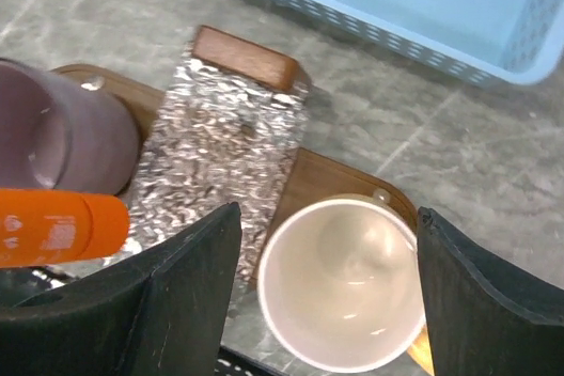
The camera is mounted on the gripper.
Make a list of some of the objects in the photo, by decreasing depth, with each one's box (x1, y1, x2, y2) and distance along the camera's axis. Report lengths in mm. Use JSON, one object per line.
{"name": "brown wooden tray", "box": [54, 64, 433, 375], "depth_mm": 318}
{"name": "wooden block", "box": [192, 26, 310, 92], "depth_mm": 251}

